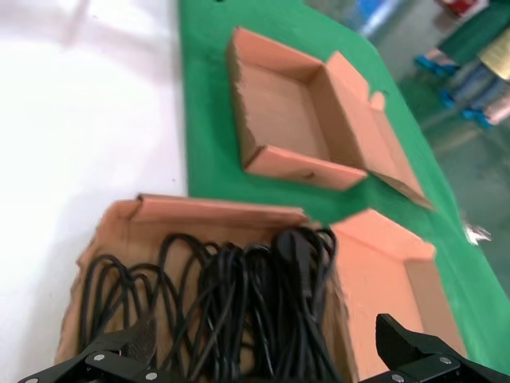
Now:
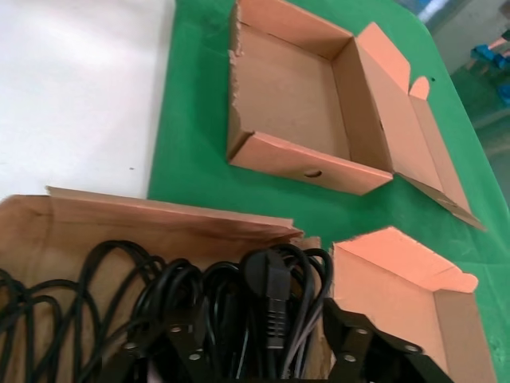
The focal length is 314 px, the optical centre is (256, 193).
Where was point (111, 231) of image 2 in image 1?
[171, 227]
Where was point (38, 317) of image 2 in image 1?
[138, 290]
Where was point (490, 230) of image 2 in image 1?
[441, 212]
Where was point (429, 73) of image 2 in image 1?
[382, 88]
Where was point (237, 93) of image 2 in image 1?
[248, 117]
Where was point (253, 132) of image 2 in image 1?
[264, 145]
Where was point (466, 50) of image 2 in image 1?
[408, 60]
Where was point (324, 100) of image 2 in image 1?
[306, 117]
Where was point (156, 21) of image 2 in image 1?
[167, 59]
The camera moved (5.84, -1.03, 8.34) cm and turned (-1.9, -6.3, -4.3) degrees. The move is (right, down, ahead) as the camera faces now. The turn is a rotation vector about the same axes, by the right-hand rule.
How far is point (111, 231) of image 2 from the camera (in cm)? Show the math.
Match in image 1: (171, 227)
Lens distortion: small
Corrected for the turn = (171, 227) rotated by (1.9, 6.3, 4.3) degrees = (205, 211)
Shift in x = 205 - 111 = 94 px
Pixels from centre = 205 - 256 = -51 px
Depth = (focal length * move right - pixels from centre * move ahead) / shift = (314 * 5.84 - (-51) * 8.34) / 94 = (1833.76 - (-425.34)) / 94 = 2259.1 / 94 = 24.0 cm
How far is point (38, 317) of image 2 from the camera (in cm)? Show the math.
Match in image 1: (138, 290)
Lens distortion: small
Corrected for the turn = (138, 290) rotated by (1.9, 6.3, 4.3) degrees = (171, 268)
Shift in x = 171 - 38 = 133 px
Pixels from centre = 171 - 256 = -85 px
Depth = (focal length * move right - pixels from centre * move ahead) / shift = (314 * 5.84 - (-85) * 8.34) / 133 = (1833.76 - (-708.9)) / 133 = 2542.66 / 133 = 19.1 cm
